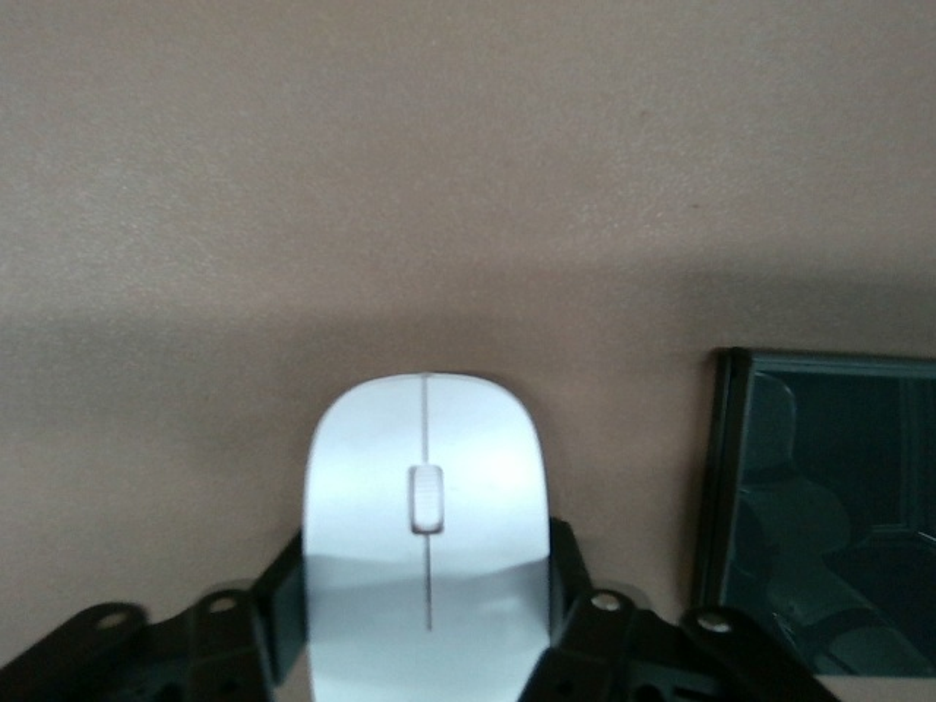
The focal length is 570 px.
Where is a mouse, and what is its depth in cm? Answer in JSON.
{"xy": [427, 508], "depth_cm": 13.1}
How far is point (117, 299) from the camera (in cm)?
13.8
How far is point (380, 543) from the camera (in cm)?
13.0
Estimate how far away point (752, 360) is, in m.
0.139
